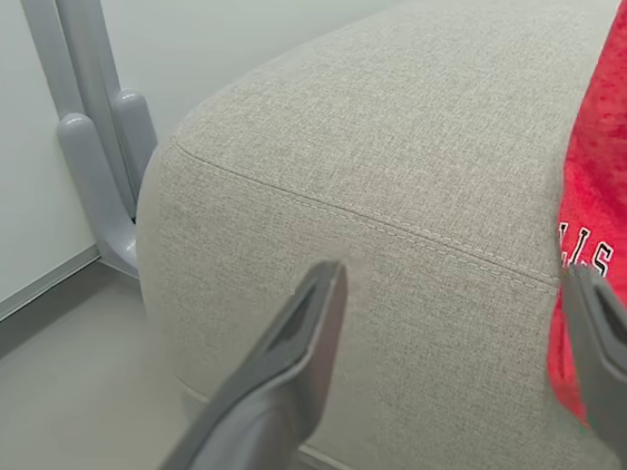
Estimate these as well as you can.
Question: Along the viewing direction, how far away is pixel (x=434, y=283)?
Answer: Approximately 29.2 cm.

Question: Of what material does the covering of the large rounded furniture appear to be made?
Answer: Woven fabric.

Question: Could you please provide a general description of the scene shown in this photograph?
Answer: A rounded, upholstered piece of furniture stands on a smooth floor, with pale panels and upright fittings behind it to the left. A bright item bearing printed letters hangs over its right side. Two gripper fingers extend into the view from the bottom and the right.

Question: I need to know if the grey post at (x=81, y=91) is closer than 43 cm to the camera.
Answer: Nope.

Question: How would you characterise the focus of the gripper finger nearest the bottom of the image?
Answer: The gripper finger appears somewhat blurred.

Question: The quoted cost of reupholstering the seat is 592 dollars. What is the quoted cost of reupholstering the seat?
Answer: The quoted cost is 592 dollars.

